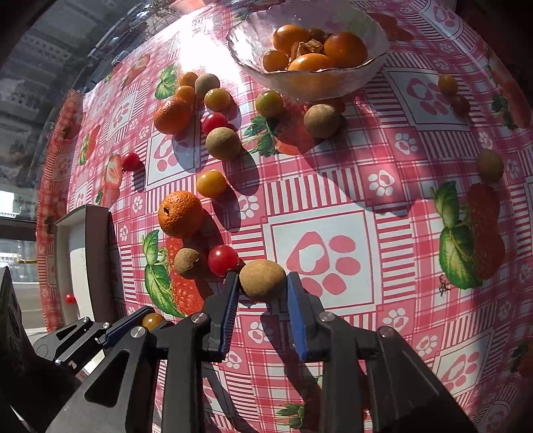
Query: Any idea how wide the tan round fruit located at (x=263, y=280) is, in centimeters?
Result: 2.7 cm
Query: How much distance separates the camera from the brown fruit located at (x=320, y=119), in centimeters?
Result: 11.5 cm
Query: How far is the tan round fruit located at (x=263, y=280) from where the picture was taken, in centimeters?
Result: 11.3 cm
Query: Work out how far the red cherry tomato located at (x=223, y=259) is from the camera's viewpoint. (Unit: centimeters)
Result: 13.2 cm
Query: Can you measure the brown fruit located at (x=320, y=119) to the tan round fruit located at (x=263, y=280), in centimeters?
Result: 10.6 cm
